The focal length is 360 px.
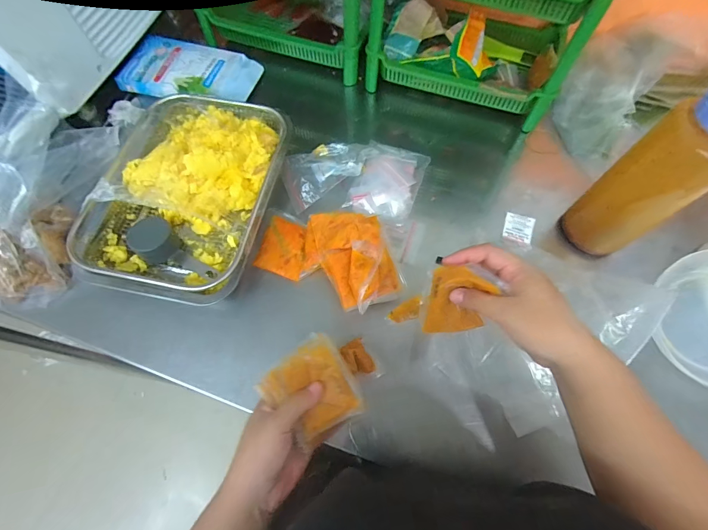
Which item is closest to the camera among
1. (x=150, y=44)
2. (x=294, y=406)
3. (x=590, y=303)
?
(x=294, y=406)

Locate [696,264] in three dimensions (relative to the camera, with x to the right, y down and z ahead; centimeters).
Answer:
(44.1, 0.0, 46.5)

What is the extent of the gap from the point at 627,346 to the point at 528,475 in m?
0.19

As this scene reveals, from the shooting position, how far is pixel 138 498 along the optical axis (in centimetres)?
131.0

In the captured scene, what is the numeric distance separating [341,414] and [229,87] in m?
0.54

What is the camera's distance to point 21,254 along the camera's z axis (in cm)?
44.4

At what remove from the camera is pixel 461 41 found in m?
0.52

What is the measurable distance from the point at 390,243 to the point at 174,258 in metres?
0.29

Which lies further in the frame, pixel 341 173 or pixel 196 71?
pixel 196 71

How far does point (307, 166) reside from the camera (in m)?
0.54

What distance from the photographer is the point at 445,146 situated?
2.326 ft

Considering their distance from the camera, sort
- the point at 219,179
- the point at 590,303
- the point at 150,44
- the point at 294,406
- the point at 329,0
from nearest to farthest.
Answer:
the point at 294,406 → the point at 590,303 → the point at 219,179 → the point at 150,44 → the point at 329,0

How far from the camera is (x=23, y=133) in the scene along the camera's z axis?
0.46 meters

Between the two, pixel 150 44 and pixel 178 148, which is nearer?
pixel 178 148

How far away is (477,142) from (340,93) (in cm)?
26.8

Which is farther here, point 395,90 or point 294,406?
point 395,90

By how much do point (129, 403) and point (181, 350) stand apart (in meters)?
1.07

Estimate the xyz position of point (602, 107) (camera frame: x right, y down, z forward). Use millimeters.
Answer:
(374, -238, 544)

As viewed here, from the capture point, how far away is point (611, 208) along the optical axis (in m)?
0.43

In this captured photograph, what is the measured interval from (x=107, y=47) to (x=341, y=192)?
0.43 metres

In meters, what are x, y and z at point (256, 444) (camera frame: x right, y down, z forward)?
(-0.080, 0.149, 0.299)

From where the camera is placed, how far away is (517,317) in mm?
289

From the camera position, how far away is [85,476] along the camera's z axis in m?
1.22
